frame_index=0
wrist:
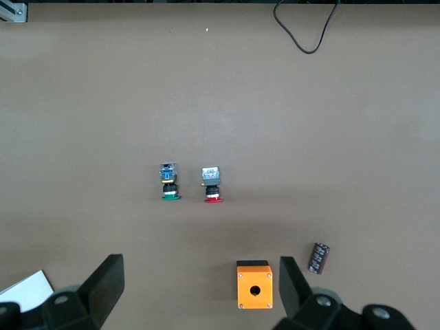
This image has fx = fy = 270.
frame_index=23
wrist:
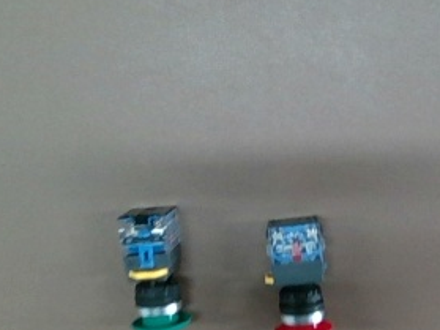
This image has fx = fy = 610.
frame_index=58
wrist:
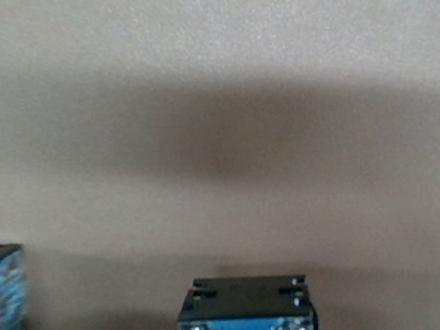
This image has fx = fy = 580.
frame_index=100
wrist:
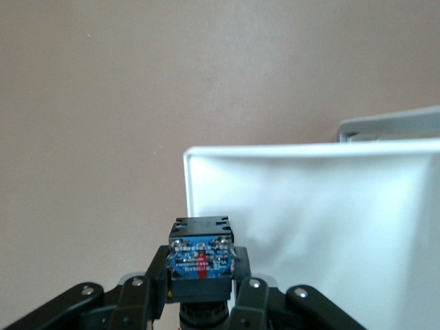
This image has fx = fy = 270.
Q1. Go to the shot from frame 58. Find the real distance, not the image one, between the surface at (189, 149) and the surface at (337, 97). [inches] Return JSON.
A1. {"answer_in": 1.9}

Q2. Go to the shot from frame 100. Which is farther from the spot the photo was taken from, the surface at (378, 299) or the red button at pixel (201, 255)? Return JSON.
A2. {"answer": "surface at (378, 299)"}

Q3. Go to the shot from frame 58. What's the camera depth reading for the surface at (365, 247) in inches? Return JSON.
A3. {"answer_in": 7.0}

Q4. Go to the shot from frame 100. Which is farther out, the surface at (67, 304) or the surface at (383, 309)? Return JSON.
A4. {"answer": "surface at (383, 309)"}

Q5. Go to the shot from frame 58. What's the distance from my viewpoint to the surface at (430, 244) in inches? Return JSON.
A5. {"answer_in": 6.9}

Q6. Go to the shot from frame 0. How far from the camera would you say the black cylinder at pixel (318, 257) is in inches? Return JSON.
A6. {"answer_in": 22.9}

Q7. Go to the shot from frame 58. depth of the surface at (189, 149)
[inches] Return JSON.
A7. {"answer_in": 7.0}

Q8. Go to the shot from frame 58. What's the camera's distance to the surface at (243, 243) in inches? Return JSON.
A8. {"answer_in": 7.2}

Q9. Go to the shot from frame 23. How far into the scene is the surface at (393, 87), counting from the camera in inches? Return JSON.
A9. {"answer_in": 15.1}

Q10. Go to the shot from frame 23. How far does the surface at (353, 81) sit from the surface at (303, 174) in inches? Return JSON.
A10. {"answer_in": 2.6}

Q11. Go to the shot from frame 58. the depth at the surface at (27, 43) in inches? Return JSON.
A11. {"answer_in": 7.0}

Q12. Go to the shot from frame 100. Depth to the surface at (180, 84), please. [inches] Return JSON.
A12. {"answer_in": 13.1}

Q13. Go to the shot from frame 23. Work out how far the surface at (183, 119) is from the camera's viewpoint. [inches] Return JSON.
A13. {"answer_in": 15.9}

